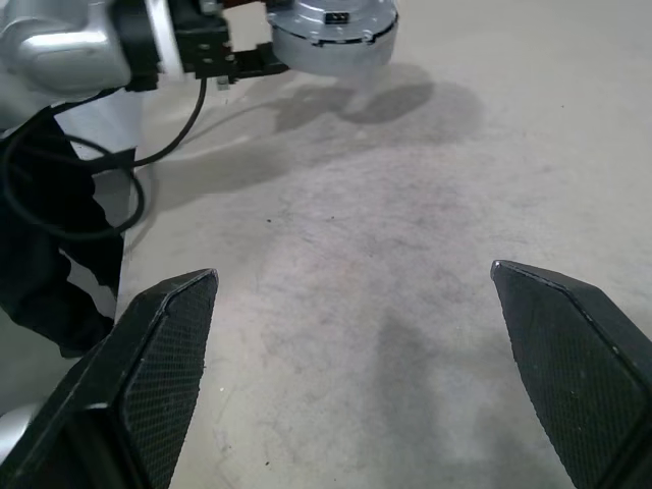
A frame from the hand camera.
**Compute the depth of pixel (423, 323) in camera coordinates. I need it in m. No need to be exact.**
0.21 m

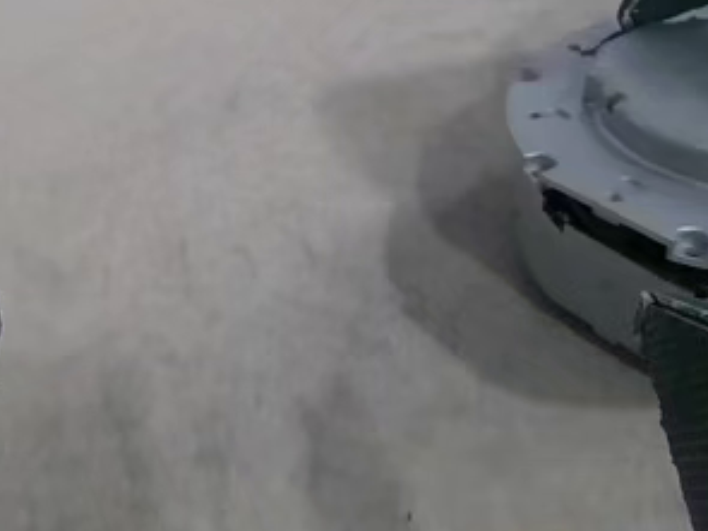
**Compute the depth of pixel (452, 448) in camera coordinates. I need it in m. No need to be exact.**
0.19 m

